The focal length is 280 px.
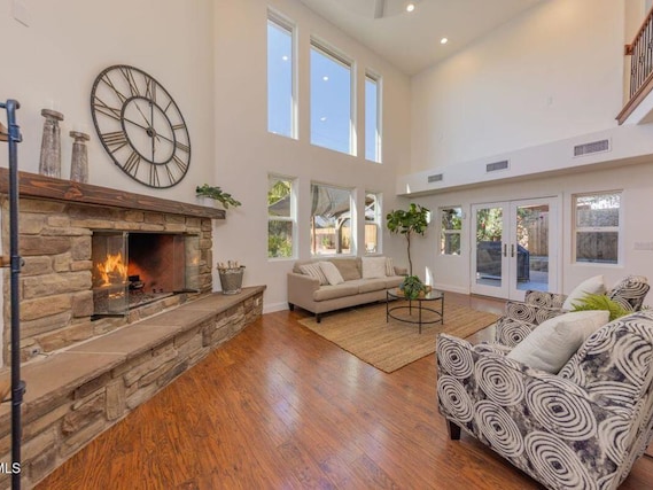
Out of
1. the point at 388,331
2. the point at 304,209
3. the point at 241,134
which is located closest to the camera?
the point at 388,331

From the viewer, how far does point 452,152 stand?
6.15 meters

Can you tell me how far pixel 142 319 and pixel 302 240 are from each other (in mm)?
2798

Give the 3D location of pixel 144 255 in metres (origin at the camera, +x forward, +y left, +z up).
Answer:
(3.52, 2.20, -0.13)

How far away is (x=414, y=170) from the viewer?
22.9ft

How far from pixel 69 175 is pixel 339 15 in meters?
5.11

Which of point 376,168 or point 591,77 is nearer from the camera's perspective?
point 591,77

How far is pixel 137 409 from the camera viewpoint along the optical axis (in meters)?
2.11

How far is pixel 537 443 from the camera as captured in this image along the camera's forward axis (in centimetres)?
126

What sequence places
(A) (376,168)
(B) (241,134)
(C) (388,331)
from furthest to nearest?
(A) (376,168), (B) (241,134), (C) (388,331)

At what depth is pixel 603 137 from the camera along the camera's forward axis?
3.76m

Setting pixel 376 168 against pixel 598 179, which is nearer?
pixel 598 179

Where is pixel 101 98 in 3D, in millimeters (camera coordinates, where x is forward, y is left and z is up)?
(2601, 1997, 1310)

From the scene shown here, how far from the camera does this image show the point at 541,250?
493cm

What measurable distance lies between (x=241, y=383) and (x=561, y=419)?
2.19m

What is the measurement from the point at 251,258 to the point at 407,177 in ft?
13.6

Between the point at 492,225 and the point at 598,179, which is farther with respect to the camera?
the point at 492,225

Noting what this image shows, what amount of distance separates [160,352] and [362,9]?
463 centimetres

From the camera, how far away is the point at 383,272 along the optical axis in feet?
17.8

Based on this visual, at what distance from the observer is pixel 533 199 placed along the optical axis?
497 centimetres

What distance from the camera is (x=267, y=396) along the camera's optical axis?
2243 millimetres

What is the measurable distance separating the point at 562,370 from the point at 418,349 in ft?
6.10

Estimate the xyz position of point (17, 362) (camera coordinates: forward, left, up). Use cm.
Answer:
(106, 110, -42)
